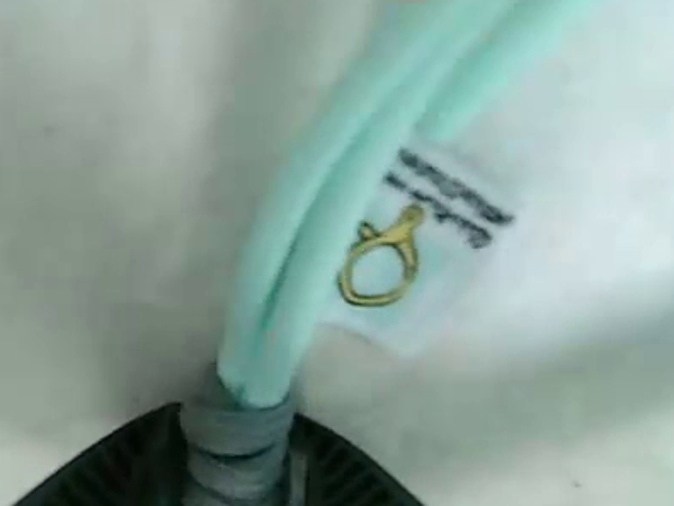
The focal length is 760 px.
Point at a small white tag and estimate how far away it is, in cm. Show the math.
Position in the image: (433, 225)
Opposite edges: (368, 337), (467, 168)
Span in the image = sqrt((467 - 368)**2 + (337 - 168)**2) = 196 px
Real span ~ 3.1 cm
Distance = focal length * real span / span in the image = 760 * 3.1 / 196 = 12.0 cm
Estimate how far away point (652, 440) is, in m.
0.13
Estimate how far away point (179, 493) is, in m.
0.12
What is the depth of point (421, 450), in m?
0.14
